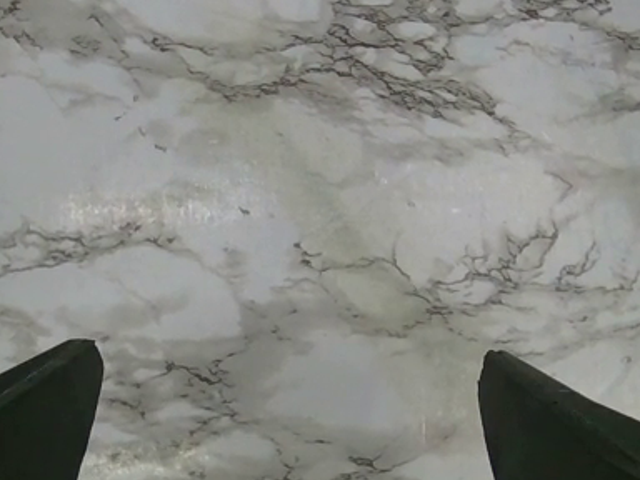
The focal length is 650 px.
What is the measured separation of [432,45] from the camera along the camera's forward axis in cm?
36.6

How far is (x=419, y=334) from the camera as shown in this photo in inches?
14.10

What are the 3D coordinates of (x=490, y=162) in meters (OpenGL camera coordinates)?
(0.095, 0.043, -0.368)

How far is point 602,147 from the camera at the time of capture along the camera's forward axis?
37.7cm

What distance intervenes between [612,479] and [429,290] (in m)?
0.279

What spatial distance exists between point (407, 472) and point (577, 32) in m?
0.265

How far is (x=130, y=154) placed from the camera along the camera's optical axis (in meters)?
0.341

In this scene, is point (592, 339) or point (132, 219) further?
point (592, 339)

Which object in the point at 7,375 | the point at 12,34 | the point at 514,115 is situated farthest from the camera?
the point at 514,115

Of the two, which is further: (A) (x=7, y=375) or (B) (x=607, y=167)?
(B) (x=607, y=167)

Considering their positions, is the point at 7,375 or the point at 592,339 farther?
the point at 592,339

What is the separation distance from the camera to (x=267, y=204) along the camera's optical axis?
35.0cm

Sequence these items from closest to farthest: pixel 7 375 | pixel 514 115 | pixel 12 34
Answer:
1. pixel 7 375
2. pixel 12 34
3. pixel 514 115

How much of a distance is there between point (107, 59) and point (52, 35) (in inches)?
1.16

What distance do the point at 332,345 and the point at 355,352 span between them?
0.044 ft

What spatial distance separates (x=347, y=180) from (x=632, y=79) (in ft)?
0.581

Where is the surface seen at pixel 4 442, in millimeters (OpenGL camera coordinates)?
(-50, -32, -101)

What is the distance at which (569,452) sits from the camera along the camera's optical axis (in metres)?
0.095

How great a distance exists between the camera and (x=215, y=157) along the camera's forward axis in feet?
1.138

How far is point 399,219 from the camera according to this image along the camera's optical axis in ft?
1.178

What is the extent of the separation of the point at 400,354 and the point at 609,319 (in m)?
0.124

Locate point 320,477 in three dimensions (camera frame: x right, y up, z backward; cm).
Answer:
(0.0, -12.9, -34.7)

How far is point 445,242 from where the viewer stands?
36.2 cm
